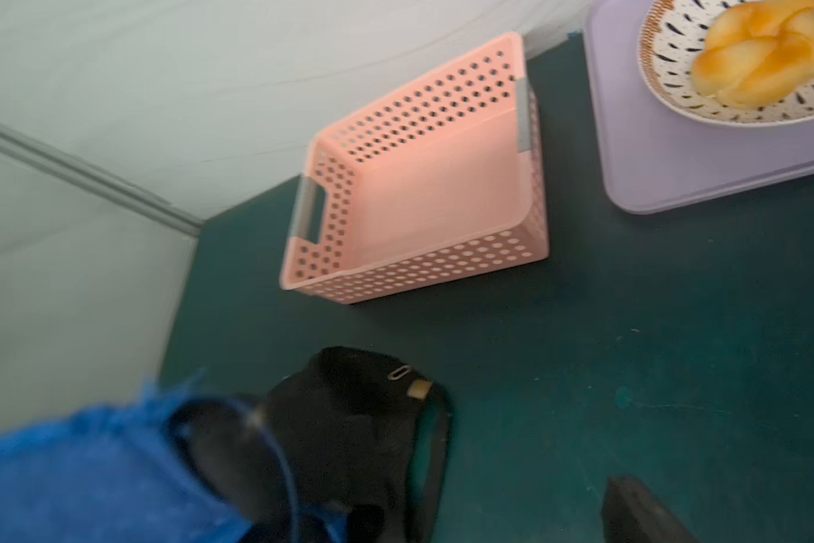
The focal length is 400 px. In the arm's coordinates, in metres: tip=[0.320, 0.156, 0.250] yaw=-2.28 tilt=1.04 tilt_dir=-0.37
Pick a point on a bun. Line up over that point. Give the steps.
Bun: at (766, 53)
Where the gripper would land: (631, 501)
Error right in the picture ≈ 0.161 m
Error up in the picture ≈ 0.287 m
Picture right, in the arm's axes = (cos(yaw), sin(yaw)) = (cos(-2.28), sin(-2.28)) = (-0.651, -0.759)
Picture up, in the arm's axes = (-sin(yaw), cos(yaw)) = (0.759, -0.651)
Move = error right × picture right + error up × picture up = 0.161 × (-0.651, -0.759) + 0.287 × (0.759, -0.651) = (0.113, -0.309) m
Goal = tip + move = (0.320, 0.156) + (0.113, -0.309) = (0.433, -0.153) m
Length of the move = √(0.113² + (-0.309)²) = 0.329 m
Lined up before moving (within 0.02 m)? 0.329 ≥ 0.02, so no
